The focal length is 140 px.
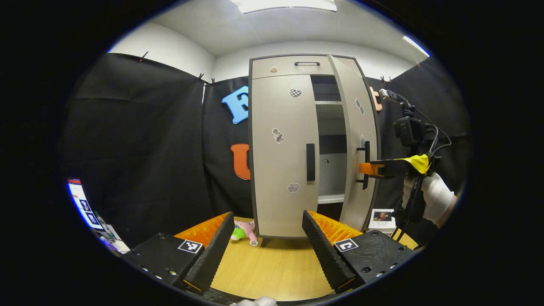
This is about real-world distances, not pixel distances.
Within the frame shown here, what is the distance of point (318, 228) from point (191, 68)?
176.1 centimetres

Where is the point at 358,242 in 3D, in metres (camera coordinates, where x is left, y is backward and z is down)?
(-0.062, -0.060, 0.069)

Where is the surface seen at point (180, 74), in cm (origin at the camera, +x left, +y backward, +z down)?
(72.1, -72.2, -73.0)

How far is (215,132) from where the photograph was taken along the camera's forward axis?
1.068 metres

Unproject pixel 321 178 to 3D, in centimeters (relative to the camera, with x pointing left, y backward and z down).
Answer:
(-31.7, -78.3, 16.7)

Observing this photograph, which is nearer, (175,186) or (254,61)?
(254,61)

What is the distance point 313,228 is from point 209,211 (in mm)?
1132

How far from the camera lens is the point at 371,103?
1.331 feet

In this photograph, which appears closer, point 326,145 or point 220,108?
point 326,145

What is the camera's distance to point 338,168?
29.92 inches

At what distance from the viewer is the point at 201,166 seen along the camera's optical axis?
977 millimetres

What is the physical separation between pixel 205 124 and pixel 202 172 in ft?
1.549

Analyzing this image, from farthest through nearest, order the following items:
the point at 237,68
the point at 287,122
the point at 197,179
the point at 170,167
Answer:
the point at 237,68 > the point at 197,179 > the point at 170,167 > the point at 287,122

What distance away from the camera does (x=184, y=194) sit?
0.801 meters

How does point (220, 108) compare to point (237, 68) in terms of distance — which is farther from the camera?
point (237, 68)

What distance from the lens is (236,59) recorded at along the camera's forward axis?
4.293 ft

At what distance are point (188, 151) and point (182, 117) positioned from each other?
0.955ft

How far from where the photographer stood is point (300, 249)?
54.2cm

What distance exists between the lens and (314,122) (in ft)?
1.550

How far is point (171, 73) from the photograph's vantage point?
0.637 m

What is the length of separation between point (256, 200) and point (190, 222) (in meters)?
0.722

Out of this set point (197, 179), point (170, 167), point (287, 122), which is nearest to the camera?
point (287, 122)
